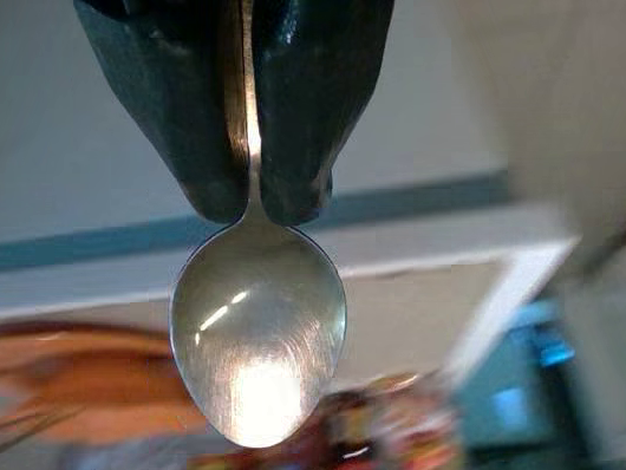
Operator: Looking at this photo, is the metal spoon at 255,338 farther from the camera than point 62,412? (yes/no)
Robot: no
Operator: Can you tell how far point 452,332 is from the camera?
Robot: 19.4 in
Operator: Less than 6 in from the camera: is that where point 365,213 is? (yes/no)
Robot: no
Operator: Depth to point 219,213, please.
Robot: 3.9 in
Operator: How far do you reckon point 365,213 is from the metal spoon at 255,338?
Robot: 10.4 in
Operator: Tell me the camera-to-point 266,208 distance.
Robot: 4.0 in
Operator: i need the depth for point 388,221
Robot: 14.3 in
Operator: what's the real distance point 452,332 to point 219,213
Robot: 17.2 in
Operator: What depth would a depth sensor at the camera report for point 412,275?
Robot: 13.9 in
